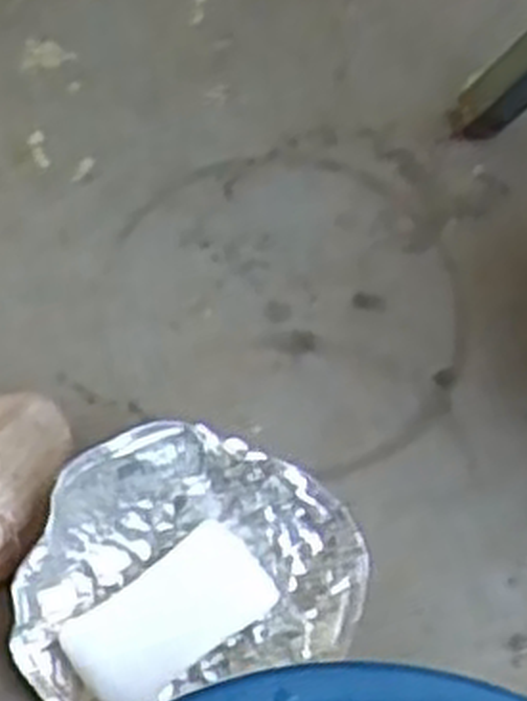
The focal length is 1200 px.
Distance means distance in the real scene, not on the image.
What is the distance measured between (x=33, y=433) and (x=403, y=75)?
38.1 cm

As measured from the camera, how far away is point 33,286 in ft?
2.414

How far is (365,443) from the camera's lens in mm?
711

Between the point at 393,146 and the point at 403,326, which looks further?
the point at 393,146

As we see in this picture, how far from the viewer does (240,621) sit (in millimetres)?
639

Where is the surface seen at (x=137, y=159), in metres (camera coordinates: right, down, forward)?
(-0.084, -0.126, 0.797)

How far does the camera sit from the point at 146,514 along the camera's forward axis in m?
0.652

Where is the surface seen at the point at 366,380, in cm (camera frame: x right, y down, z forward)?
(6.2, 1.8, 73.1)

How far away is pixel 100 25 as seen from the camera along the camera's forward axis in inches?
33.58

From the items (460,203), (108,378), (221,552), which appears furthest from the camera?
(460,203)

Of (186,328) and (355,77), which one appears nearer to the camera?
(186,328)

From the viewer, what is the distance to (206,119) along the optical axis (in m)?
0.814

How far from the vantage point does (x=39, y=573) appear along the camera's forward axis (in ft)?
2.015

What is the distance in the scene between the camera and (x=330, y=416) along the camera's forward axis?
71.7 centimetres

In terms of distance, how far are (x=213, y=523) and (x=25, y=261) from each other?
0.704 feet

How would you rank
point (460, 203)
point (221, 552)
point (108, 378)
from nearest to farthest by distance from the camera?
point (221, 552) < point (108, 378) < point (460, 203)

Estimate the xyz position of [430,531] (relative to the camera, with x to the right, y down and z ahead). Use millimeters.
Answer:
(94, 103, 685)

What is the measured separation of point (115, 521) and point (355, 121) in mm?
339

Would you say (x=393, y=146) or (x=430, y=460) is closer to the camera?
(x=430, y=460)

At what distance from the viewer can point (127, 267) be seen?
75.1 centimetres

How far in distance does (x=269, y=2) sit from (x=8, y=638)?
49.9 centimetres

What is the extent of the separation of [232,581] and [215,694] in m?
0.138

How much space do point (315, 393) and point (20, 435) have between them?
0.181 meters
